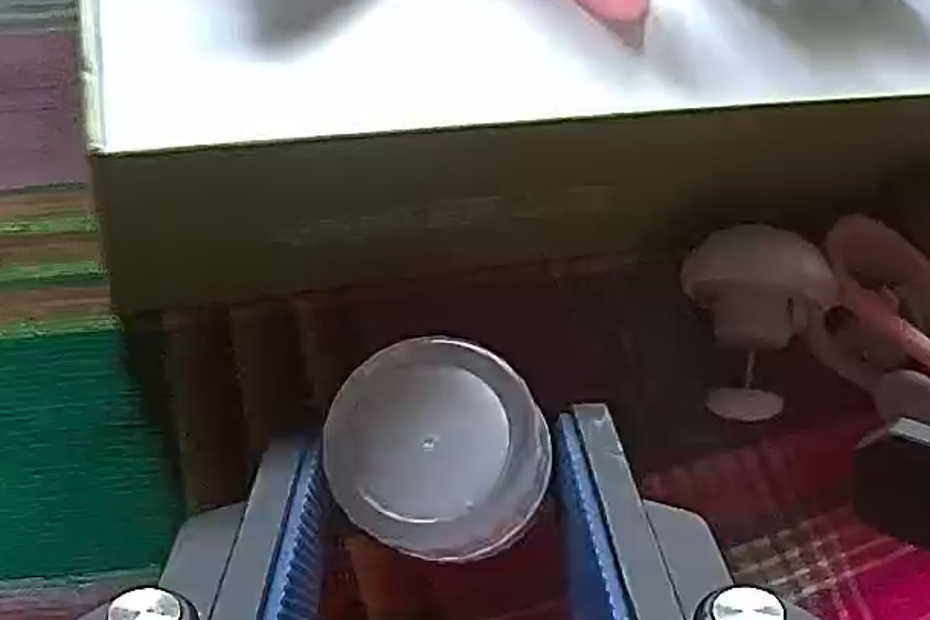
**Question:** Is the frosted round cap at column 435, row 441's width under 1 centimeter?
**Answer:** no

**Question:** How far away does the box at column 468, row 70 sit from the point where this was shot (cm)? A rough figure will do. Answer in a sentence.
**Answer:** Relative to the camera, the box at column 468, row 70 sits at a depth of 18 centimeters.

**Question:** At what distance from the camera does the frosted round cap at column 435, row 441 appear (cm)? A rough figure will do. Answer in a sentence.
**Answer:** Looking through the camera, the frosted round cap at column 435, row 441 is about 11 centimeters away.

